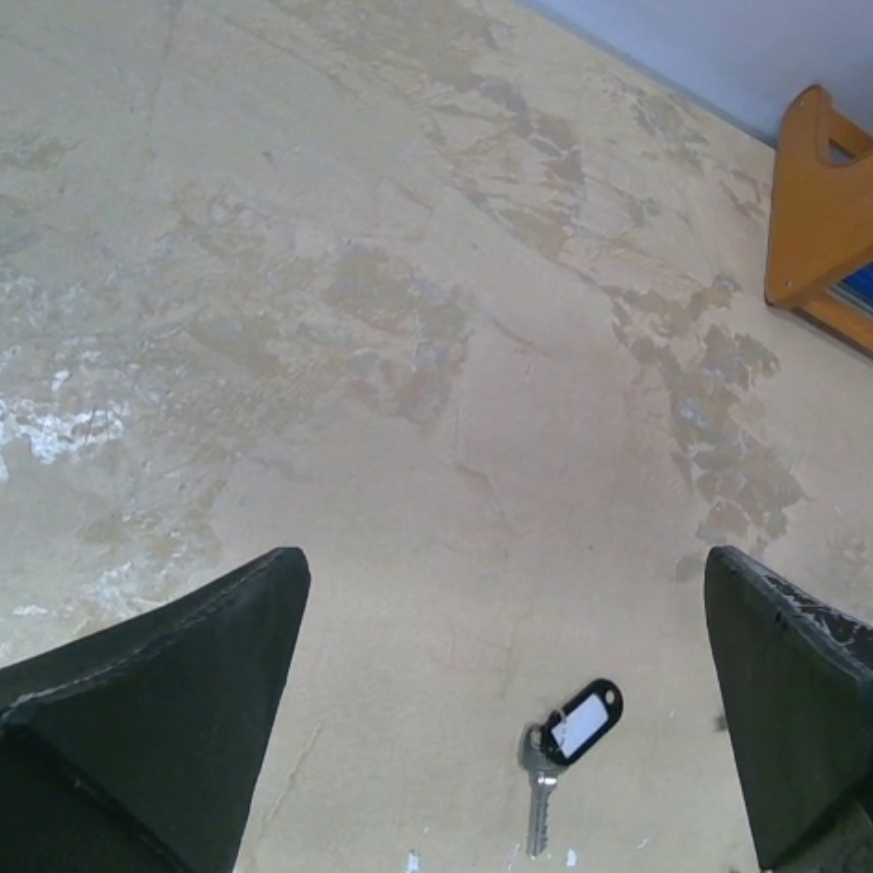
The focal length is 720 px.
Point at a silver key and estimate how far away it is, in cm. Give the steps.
Location: (544, 774)
Edge pixels: (537, 725), (547, 843)
Span in the image = √((547 − 537)² + (843 − 725)²) = 118 px
Physical span ≈ 4.8 cm
Distance from the camera = focal length × physical span ÷ span in the image = 720 × 4.8 ÷ 118 = 29.3 cm
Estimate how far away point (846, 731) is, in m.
0.084
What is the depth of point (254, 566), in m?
0.127
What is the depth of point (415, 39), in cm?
40.4
